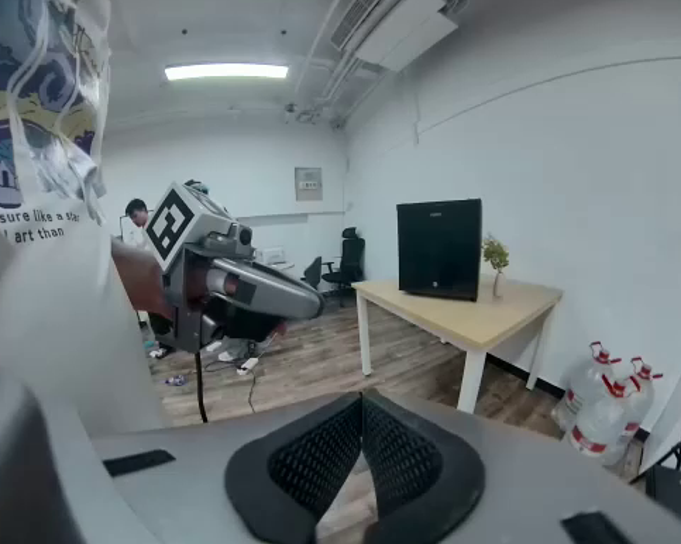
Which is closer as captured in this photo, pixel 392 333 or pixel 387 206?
pixel 392 333

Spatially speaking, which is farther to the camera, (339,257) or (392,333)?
(339,257)

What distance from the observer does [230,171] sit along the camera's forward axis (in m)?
2.999

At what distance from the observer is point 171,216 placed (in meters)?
0.147

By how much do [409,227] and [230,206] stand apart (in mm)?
2996

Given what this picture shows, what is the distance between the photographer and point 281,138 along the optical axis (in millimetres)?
3160

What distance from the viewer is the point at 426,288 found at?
1.041 meters

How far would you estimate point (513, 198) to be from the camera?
1204 millimetres

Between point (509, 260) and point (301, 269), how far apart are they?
304.0cm

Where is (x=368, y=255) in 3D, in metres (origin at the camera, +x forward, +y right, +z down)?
(3.332, 0.440, -0.257)

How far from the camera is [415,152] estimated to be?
6.885 ft

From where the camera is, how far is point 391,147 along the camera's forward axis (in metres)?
2.466

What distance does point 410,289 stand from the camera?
1098 mm

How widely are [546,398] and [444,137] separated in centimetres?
231.3

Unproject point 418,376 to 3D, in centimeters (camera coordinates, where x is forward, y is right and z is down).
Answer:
(145.9, 58.7, 80.9)

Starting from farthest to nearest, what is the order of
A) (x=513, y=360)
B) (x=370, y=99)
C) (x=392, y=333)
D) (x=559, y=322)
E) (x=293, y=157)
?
(x=293, y=157)
(x=370, y=99)
(x=392, y=333)
(x=513, y=360)
(x=559, y=322)

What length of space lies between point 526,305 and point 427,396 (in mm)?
882

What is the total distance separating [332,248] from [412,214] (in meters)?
2.802

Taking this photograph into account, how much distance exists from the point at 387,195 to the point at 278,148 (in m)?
1.937

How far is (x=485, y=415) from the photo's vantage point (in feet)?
3.160

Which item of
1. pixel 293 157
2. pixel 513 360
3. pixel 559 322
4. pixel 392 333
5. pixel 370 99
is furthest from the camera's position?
pixel 293 157

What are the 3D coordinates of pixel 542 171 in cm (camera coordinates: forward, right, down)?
(97.5, 128.1, -69.0)

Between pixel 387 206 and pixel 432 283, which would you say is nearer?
pixel 432 283
